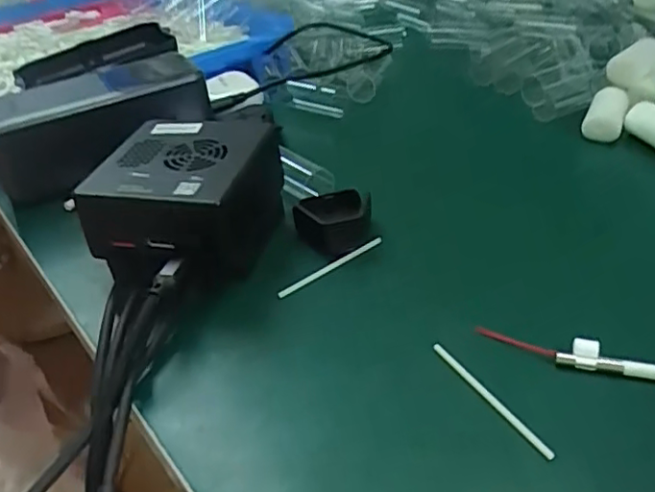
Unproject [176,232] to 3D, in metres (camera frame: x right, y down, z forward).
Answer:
(-0.066, -0.006, 0.270)

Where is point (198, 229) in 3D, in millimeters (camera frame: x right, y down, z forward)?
(-56, -7, 268)

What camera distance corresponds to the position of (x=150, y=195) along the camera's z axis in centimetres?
26.5

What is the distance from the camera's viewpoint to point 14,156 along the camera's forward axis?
339 mm

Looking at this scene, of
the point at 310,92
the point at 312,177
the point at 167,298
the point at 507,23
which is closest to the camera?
the point at 167,298

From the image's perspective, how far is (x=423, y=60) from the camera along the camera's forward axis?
1.757ft

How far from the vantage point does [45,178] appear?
0.346 metres

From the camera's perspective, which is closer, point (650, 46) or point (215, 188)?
point (215, 188)

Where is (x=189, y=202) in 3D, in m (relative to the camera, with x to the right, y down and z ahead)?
(-0.058, -0.018, 0.262)

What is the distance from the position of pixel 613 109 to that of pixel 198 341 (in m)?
0.277

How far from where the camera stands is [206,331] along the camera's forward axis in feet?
0.870

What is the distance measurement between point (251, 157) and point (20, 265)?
1317 mm

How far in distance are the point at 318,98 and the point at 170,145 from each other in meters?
0.163

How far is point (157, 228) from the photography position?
271 mm

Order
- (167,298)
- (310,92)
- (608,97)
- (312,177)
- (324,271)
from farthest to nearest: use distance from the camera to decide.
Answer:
(310,92) > (608,97) > (312,177) > (324,271) > (167,298)

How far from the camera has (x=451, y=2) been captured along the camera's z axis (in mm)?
587

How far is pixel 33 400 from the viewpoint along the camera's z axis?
835 mm

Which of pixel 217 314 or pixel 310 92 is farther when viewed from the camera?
pixel 310 92

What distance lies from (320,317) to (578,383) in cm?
11.4

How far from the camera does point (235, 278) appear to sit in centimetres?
28.6

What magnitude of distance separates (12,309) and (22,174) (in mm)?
1268

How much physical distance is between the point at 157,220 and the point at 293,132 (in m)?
0.187
